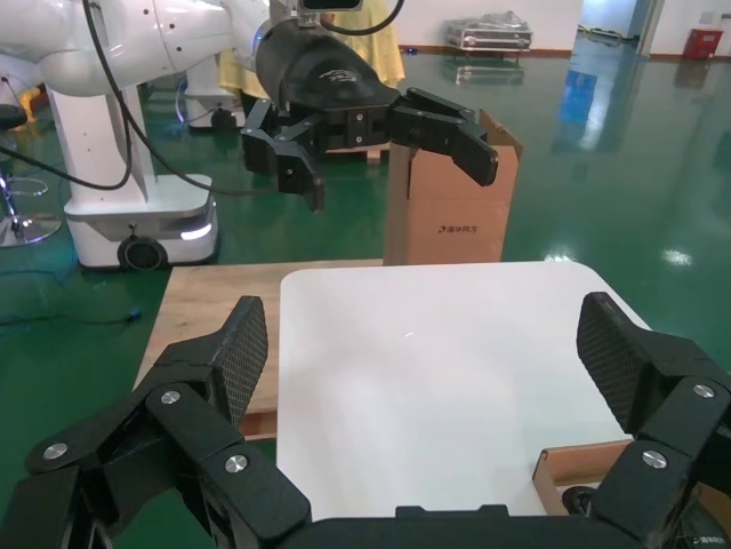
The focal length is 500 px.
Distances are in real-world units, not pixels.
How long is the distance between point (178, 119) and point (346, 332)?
14.086 feet

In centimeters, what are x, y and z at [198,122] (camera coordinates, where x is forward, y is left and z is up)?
(438.5, 143.4, 130.3)

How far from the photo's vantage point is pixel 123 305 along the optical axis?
6.785 feet

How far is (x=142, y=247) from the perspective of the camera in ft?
7.423

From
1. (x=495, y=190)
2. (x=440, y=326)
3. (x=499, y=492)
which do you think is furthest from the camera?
(x=495, y=190)

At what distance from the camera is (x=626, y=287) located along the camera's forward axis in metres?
2.424

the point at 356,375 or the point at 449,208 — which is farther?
the point at 449,208

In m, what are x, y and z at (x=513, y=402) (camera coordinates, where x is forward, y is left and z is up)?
(0.645, -0.196, -0.168)

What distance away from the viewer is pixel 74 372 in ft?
5.722

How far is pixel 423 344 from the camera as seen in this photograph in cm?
74.8

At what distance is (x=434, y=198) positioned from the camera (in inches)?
50.89

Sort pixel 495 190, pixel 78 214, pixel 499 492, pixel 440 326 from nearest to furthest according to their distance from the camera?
pixel 499 492
pixel 440 326
pixel 495 190
pixel 78 214

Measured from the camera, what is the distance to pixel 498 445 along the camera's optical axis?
0.586m

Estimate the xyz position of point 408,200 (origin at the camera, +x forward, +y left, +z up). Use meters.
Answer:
(1.299, -0.113, 0.192)

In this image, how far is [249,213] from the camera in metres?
2.869

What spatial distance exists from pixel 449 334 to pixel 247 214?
2.267 m

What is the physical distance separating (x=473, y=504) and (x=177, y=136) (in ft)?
13.586

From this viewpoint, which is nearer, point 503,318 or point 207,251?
point 503,318

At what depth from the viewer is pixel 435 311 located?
81.9 cm

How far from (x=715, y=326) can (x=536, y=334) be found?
75.09 inches

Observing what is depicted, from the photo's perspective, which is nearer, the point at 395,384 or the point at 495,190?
the point at 395,384

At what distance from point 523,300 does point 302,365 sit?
39.3cm

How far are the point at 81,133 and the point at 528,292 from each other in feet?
6.276
